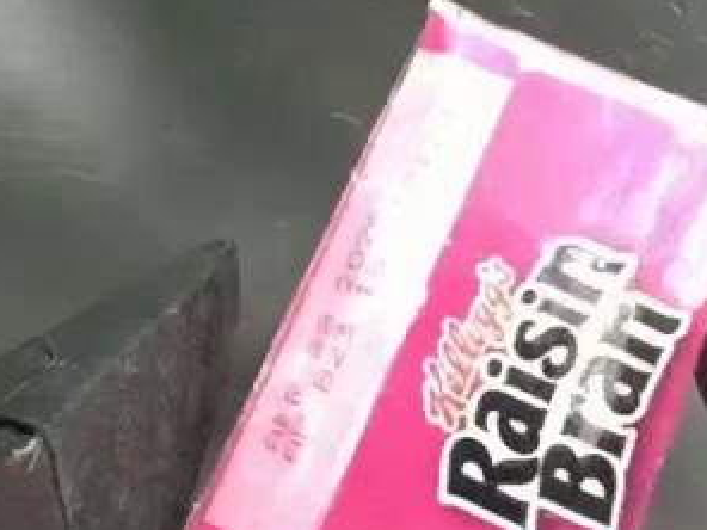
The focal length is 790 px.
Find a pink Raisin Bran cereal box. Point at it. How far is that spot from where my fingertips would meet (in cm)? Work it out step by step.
Where the fingertips would meet: pixel (485, 290), depth ≈ 10.9 cm
Pink Raisin Bran cereal box: pixel (445, 452), depth ≈ 8.1 cm
Forward = object depth - fingertip depth = 8.1 - 10.9 = -2.8 cm
Right of the fingertips ≈ -0.7 cm
Down from the fingertips ≈ 1.2 cm
Total distance = sqrt(forward^2 + right^2 + down^2) = sqrt((-2.8)^2 + (-0.7)^2 + 1.2^2) = 3.1 cm
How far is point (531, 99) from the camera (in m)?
0.09
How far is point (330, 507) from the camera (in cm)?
8.1
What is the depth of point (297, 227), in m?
0.21
